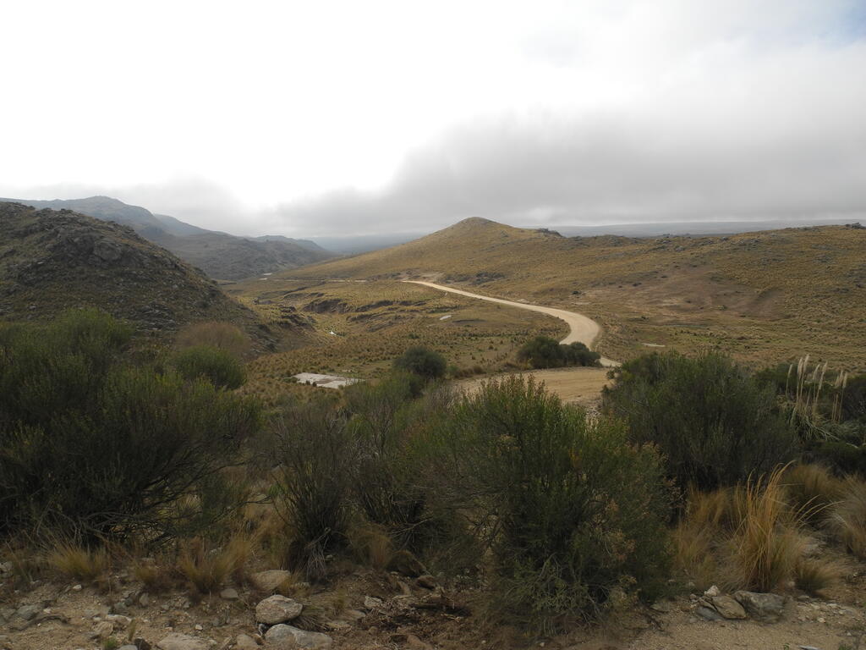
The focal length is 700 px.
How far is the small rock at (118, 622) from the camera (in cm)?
312.4
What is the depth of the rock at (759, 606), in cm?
319.9
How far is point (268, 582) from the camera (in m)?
3.719
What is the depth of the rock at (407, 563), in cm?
358.4
